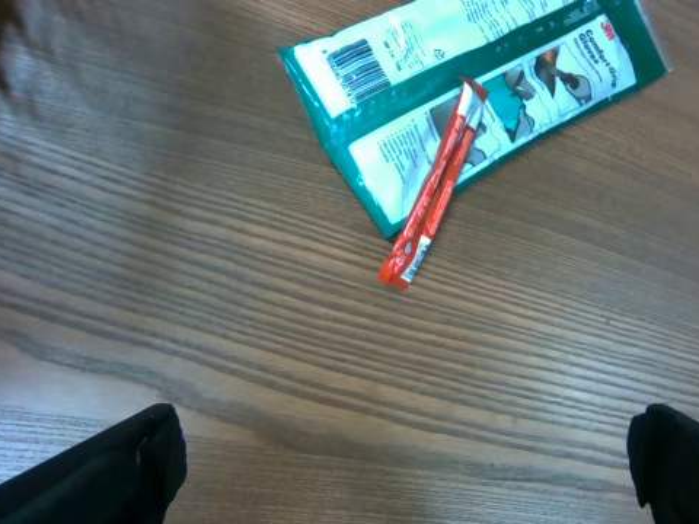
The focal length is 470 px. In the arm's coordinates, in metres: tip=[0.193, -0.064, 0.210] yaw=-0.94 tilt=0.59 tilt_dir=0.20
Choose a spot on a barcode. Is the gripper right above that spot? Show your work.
Barcode: at (351, 60)
Spot straight below the gripper: (318, 337)
Offset right in the image ~ 0.015 m
Offset up in the image ~ 0.183 m
Image right, in the arm's axes = (cos(yaw), sin(yaw)) = (cos(-0.94), sin(-0.94)) = (0.590, -0.808)
Image up, in the arm's axes = (-sin(yaw), cos(yaw)) = (0.808, 0.590)
Move = offset right * image right + offset up * image up = 0.015 * (0.590, -0.808) + 0.183 * (0.808, 0.590) = (0.157, 0.096) m
Target = tip + move = (0.193, -0.064) + (0.157, 0.096) = (0.350, 0.032) m
Distance to move = sqrt(0.157**2 + 0.096**2) = 0.184 m
Lined up (within 0.02 m)? 0.184 >= 0.02, so no
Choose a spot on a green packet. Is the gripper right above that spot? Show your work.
Green packet: at (562, 56)
Spot straight below the gripper: (318, 337)
Offset right in the image ~ 0.177 m
Offset up in the image ~ 0.213 m
Image right, in the arm's axes = (cos(yaw), sin(yaw)) = (cos(-0.94), sin(-0.94)) = (0.590, -0.808)
Image up, in the arm's axes = (-sin(yaw), cos(yaw)) = (0.808, 0.590)
Move = offset right * image right + offset up * image up = 0.177 * (0.590, -0.808) + 0.213 * (0.808, 0.590) = (0.277, -0.017) m
Target = tip + move = (0.193, -0.064) + (0.277, -0.017) = (0.470, -0.081) m
Distance to move = sqrt(0.277**2 + (-0.017)**2) = 0.278 m
Lined up (within 0.02 m)? 0.278 >= 0.02, so no
